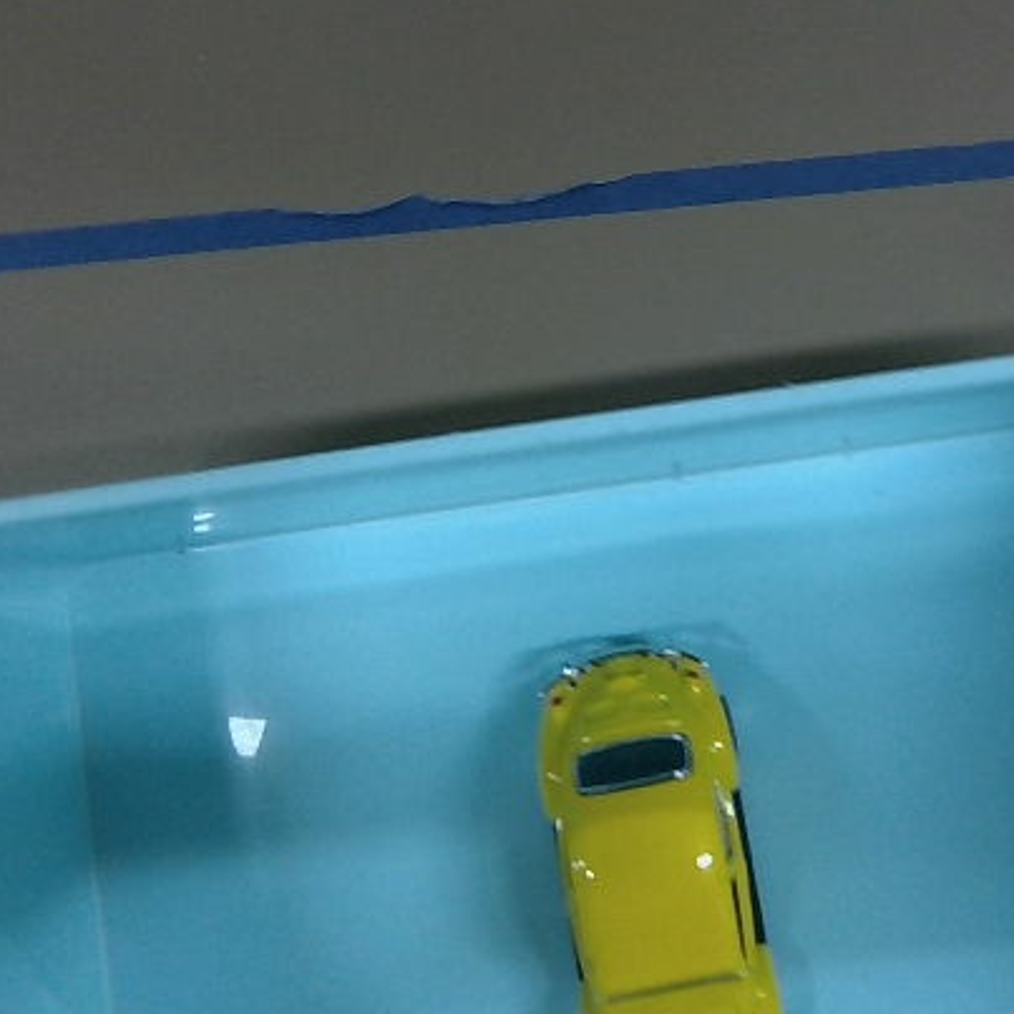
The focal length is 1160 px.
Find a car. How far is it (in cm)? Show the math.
Pixel: (635, 743)
Edges: (559, 855), (743, 823)
Size in the image = sqrt((743 - 559)^2 + (855 - 823)^2) = 187 px
Real size: about 4.2 cm
Depth = focal length * real size / size in the image = 1160 * 4.2 / 187 = 26.1 cm
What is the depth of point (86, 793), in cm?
29.4
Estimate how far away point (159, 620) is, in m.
0.298
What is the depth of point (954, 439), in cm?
30.0
